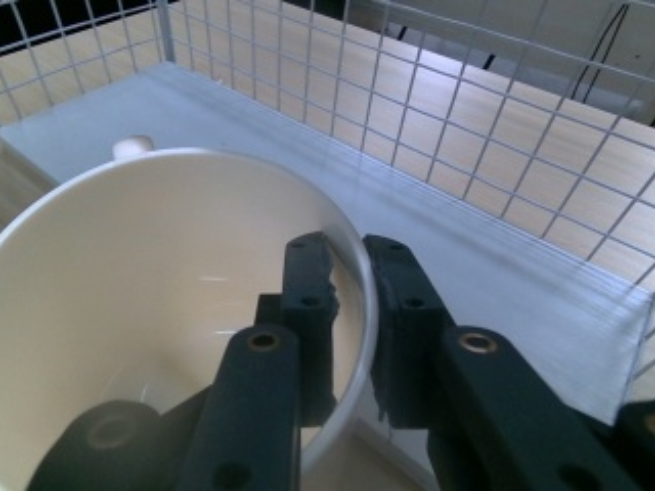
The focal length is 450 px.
Operator: camera distance: the cream mug located at column 125, row 307 less than pixel column 578, row 215?
Robot: yes
Operator: Measure how far the cream mug located at column 125, row 307 and pixel column 465, row 389 are from each other. Round it.
Robot: 0.13 meters
Operator: Along the viewing direction, how far away is pixel column 46, row 252? Round it.
Robot: 0.12 meters
Operator: Would pixel column 344, row 471 be more than 0.29 meters from the camera in this shot?
Robot: no
Operator: For this image, determine the depth of pixel column 465, row 389. Round it.
Robot: 0.06 meters
Operator: Next: pixel column 342, row 199 or pixel column 578, row 430, which is closer to the camera?
Robot: pixel column 578, row 430
